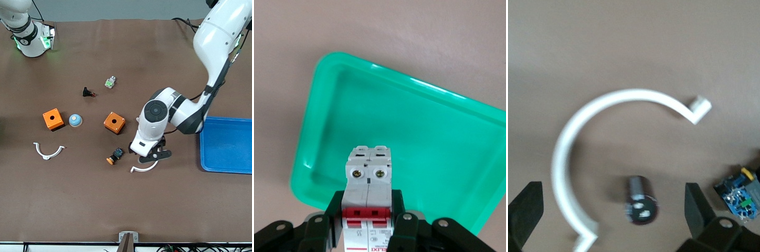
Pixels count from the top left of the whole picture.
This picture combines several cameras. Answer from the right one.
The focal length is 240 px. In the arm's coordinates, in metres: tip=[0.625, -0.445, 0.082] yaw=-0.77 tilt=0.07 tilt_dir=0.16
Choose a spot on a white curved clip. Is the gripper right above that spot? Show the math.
White curved clip: at (570, 129)
Spot straight below the gripper: (616, 162)
Offset right in the image ~ -0.040 m
Offset up in the image ~ 0.037 m
Image right, in the arm's axes = (cos(yaw), sin(yaw)) = (cos(-0.77), sin(-0.77)) = (0.718, -0.696)
Image up, in the arm's axes = (-sin(yaw), cos(yaw)) = (0.696, 0.718)
Move = offset right * image right + offset up * image up = -0.040 * (0.718, -0.696) + 0.037 * (0.696, 0.718) = (-0.003, 0.054) m
Goal = tip + move = (0.625, -0.445) + (-0.003, 0.054) = (0.622, -0.391) m
Distance to move = sqrt((-0.003)**2 + 0.054**2) = 0.054 m
Lined up (within 0.02 m)? 0.054 >= 0.02, so no
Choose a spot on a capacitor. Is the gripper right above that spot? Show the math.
Capacitor: at (640, 200)
Spot straight below the gripper: (616, 162)
Offset right in the image ~ 0.022 m
Offset up in the image ~ -0.022 m
Image right, in the arm's axes = (cos(yaw), sin(yaw)) = (cos(-0.77), sin(-0.77)) = (0.718, -0.696)
Image up, in the arm's axes = (-sin(yaw), cos(yaw)) = (0.696, 0.718)
Move = offset right * image right + offset up * image up = 0.022 * (0.718, -0.696) + (-0.022) * (0.696, 0.718) = (0.000, -0.031) m
Goal = tip + move = (0.625, -0.445) + (0.000, -0.031) = (0.625, -0.476) m
Distance to move = sqrt(0.000**2 + (-0.031)**2) = 0.031 m
Lined up (within 0.02 m)? 0.031 >= 0.02, so no
